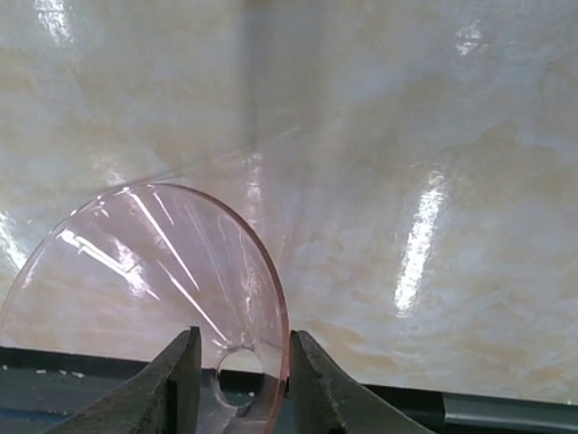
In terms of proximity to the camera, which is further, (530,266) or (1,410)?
(1,410)

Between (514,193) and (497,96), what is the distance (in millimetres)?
37

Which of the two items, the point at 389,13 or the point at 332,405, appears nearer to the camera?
the point at 332,405

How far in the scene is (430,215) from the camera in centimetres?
17.8

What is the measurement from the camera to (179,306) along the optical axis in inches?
9.12

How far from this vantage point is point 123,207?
0.191m

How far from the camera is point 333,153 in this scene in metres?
0.165

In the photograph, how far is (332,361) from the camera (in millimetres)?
108

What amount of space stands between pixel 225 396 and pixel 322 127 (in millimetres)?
179

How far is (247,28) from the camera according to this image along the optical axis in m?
0.139

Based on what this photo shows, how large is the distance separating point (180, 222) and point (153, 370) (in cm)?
9.9

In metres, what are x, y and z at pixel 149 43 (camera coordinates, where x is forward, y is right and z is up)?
(0.143, -0.038, 0.047)

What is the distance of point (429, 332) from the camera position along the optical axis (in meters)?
0.227

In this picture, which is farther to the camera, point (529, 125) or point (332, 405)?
point (529, 125)

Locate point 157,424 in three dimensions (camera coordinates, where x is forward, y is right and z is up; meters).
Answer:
(0.078, -0.021, -0.032)

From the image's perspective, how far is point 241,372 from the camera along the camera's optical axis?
268 millimetres

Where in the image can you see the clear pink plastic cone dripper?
(124, 298)

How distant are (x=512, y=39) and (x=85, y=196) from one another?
0.143 m
